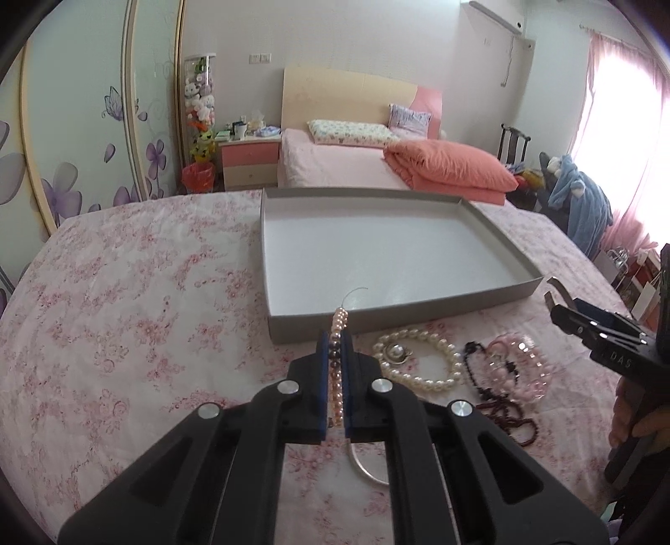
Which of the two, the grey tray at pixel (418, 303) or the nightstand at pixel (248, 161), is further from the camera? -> the nightstand
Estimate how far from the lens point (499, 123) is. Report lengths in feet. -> about 7.3 ft
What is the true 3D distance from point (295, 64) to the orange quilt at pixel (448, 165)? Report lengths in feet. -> about 5.0 ft
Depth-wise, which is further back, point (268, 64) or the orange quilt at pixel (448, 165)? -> point (268, 64)
